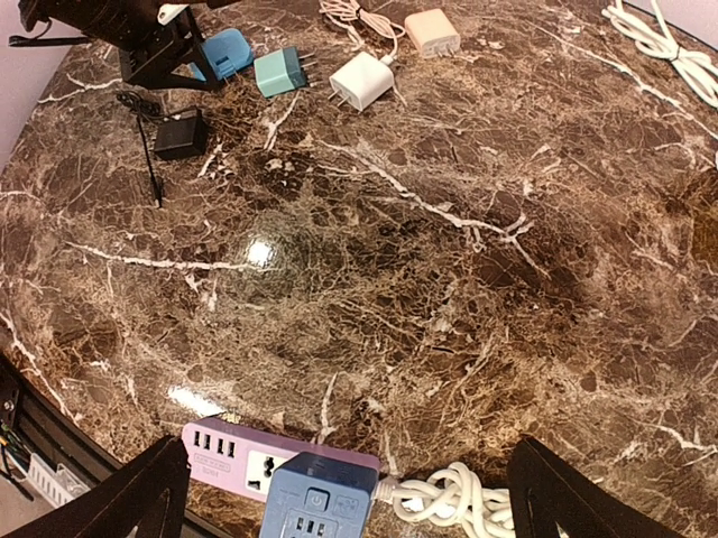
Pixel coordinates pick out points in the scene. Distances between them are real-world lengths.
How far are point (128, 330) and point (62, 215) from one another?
190mm

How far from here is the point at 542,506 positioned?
75 mm

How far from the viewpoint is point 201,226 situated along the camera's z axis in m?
0.34

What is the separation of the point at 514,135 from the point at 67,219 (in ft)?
1.62

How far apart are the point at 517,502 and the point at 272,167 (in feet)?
1.05

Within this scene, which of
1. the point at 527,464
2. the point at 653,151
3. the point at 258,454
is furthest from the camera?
the point at 653,151

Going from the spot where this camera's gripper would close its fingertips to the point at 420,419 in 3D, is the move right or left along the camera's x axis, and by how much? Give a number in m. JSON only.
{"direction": "right", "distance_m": 0.054}

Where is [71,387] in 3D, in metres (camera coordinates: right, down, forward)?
(-0.303, 0.128, 0.332)

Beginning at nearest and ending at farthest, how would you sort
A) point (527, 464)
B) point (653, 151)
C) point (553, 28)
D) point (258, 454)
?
1. point (527, 464)
2. point (258, 454)
3. point (653, 151)
4. point (553, 28)

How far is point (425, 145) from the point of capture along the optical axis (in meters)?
0.32

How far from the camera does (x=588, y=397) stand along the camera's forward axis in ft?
0.84

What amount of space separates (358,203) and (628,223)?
0.799ft

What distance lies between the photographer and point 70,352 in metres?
0.34

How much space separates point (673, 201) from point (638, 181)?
0.145 feet

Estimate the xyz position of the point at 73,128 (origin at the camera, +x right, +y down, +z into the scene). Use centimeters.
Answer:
(-37.4, -19.3, 40.7)

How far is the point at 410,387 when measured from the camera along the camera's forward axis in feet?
0.93

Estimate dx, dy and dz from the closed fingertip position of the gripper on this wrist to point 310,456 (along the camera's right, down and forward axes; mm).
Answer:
(-27, 78, 152)

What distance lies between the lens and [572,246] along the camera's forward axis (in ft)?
0.93

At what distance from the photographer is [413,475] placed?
269mm

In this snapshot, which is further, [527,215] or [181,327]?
[181,327]

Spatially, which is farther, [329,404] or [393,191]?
[393,191]

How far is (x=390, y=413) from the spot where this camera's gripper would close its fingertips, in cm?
19.9

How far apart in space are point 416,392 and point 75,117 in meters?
0.54

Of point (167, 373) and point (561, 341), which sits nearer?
point (561, 341)

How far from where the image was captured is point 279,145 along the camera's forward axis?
34.1cm

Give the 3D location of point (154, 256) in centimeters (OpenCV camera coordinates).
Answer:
(-18.9, -1.4, 34.2)

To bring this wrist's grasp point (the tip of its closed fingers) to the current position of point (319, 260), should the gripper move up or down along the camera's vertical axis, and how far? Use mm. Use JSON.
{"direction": "up", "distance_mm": 60}
